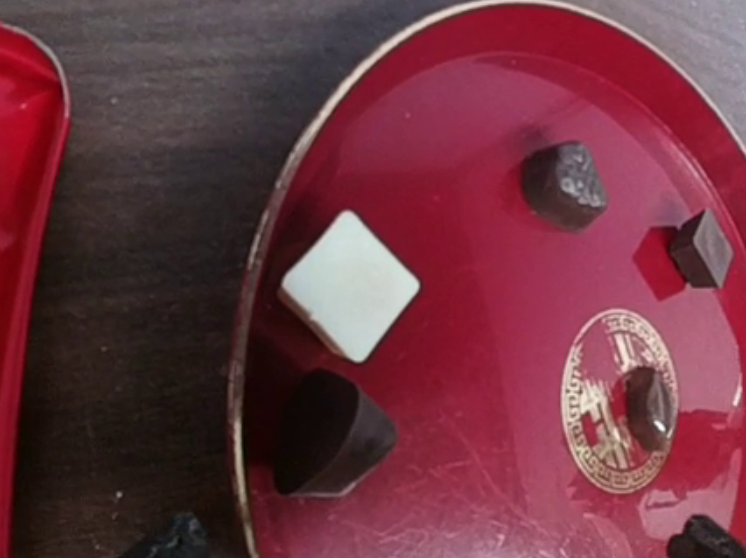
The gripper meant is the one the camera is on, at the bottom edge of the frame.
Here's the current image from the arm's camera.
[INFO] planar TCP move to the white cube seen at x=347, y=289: 1 inch to the left and 1 inch up
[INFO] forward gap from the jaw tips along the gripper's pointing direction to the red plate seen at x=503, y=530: 2 inches
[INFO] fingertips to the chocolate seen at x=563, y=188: 2 inches to the right, 1 inch up and 5 inches forward
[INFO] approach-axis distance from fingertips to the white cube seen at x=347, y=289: 2 inches
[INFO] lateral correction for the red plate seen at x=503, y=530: right
